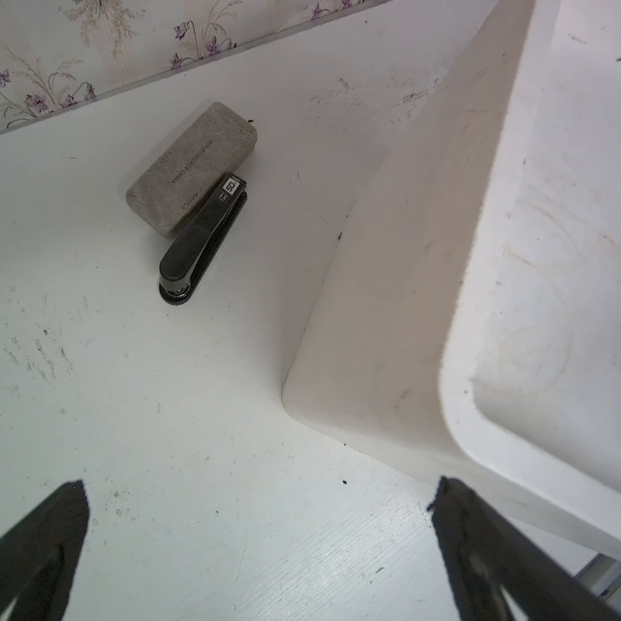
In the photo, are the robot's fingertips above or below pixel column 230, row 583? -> above
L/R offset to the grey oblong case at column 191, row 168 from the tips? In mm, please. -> 79 to the left
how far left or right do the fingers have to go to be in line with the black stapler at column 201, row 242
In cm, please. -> 6.2 to the left
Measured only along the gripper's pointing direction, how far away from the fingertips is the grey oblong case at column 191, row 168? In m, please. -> 0.357
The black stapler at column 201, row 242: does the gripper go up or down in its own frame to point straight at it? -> down
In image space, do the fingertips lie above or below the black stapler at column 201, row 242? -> below
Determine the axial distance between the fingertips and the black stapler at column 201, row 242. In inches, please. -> 11.1
